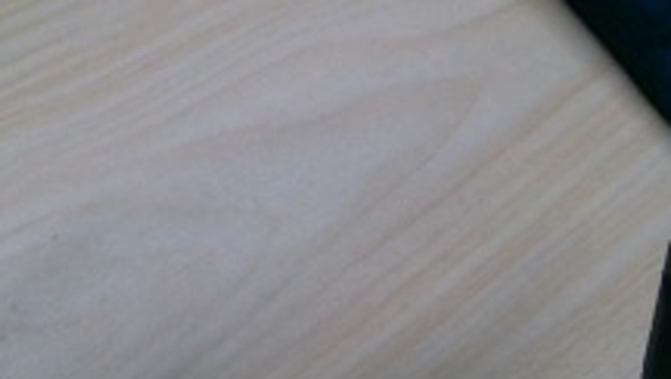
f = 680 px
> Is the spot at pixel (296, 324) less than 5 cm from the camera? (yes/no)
No.
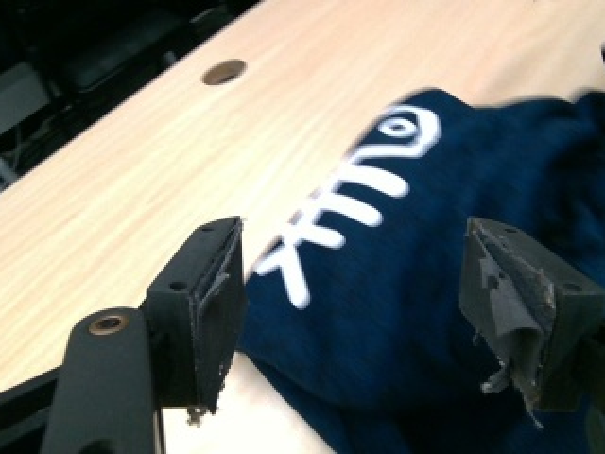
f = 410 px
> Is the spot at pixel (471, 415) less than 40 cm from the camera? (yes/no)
Yes.
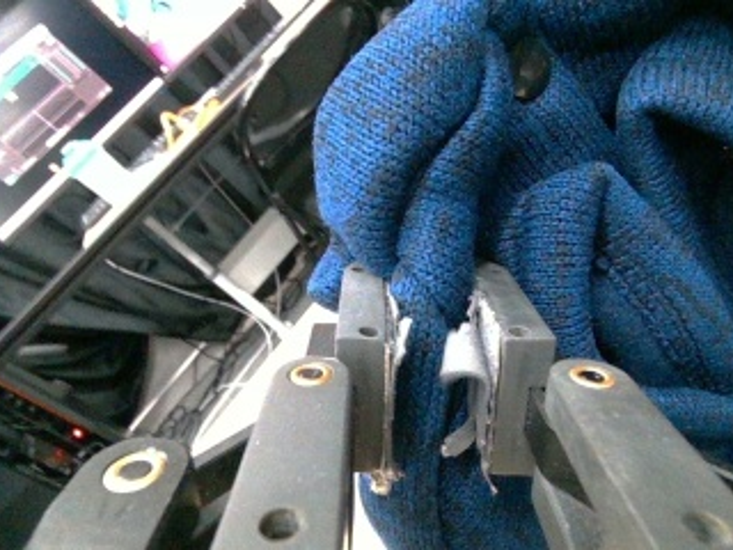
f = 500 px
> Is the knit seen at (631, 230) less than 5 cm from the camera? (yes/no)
No.
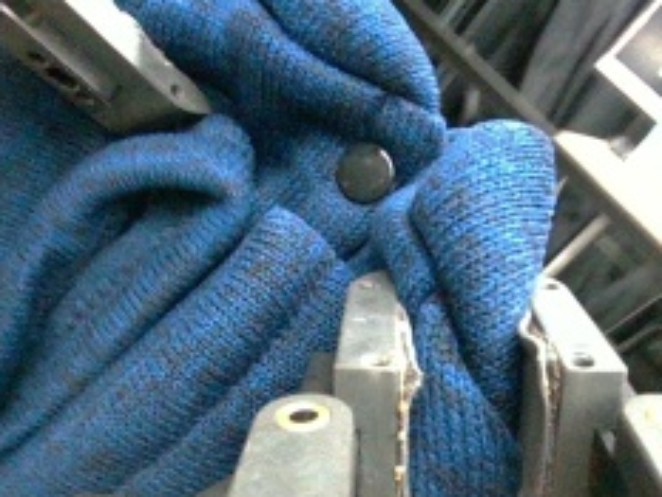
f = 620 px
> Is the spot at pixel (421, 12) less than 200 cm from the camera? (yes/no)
Yes.
